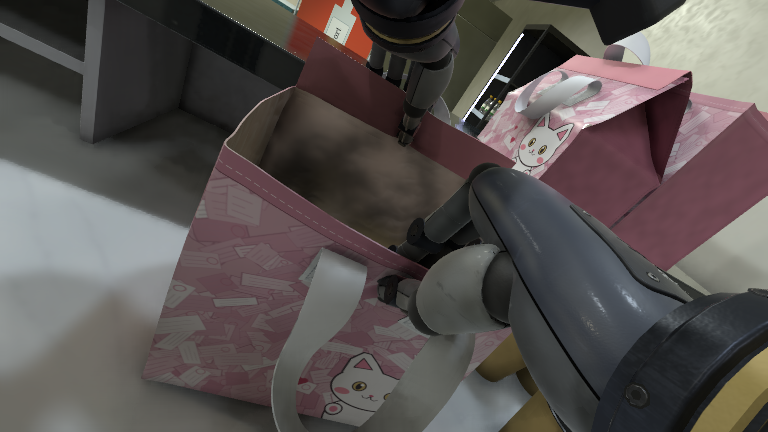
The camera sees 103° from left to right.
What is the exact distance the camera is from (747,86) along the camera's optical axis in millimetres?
705

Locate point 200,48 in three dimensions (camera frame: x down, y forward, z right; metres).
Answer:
(-0.297, 0.546, -0.325)

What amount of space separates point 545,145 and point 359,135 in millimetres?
286

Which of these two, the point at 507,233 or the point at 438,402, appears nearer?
the point at 507,233

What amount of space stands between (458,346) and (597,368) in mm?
109

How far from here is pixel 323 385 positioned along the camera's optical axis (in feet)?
0.91

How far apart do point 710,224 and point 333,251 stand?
2.018ft

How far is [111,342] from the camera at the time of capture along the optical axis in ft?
0.84

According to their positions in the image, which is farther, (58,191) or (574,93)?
(574,93)

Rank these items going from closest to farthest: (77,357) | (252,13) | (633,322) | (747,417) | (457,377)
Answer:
(747,417), (633,322), (457,377), (77,357), (252,13)

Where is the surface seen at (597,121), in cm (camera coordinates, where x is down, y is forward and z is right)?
(-11.8, 38.5, 26.7)

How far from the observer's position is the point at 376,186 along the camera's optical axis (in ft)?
1.17

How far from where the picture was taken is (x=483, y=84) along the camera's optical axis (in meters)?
5.93

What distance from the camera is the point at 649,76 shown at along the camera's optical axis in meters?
0.40

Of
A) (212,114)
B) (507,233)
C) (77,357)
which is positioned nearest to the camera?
(507,233)

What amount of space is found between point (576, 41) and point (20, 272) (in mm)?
5084

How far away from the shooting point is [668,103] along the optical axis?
1.296 ft

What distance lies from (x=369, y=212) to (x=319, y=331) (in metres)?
0.22

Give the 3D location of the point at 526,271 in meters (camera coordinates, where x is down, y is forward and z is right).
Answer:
(0.015, 0.084, 0.039)

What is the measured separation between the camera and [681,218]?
0.47 metres

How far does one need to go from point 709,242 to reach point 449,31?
0.81m

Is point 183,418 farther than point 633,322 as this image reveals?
Yes

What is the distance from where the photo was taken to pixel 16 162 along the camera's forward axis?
1.106 feet
